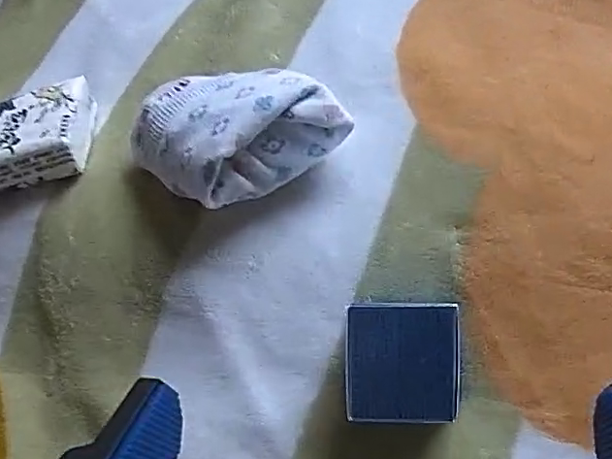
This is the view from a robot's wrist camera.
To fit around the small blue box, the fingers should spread 35 mm.
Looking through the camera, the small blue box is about 179 mm away.
